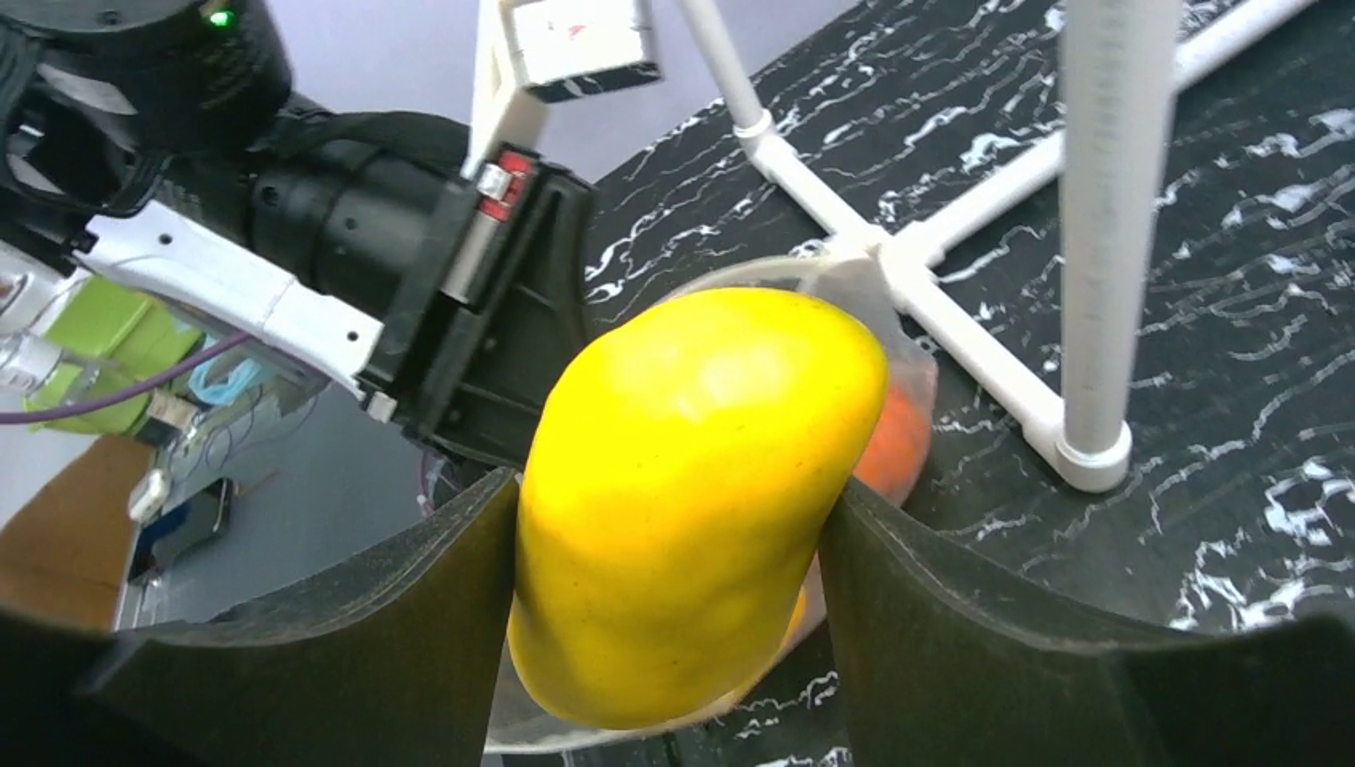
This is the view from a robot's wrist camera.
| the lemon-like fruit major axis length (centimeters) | 9.1 |
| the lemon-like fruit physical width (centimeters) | 5.4 |
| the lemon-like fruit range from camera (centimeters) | 10.7 |
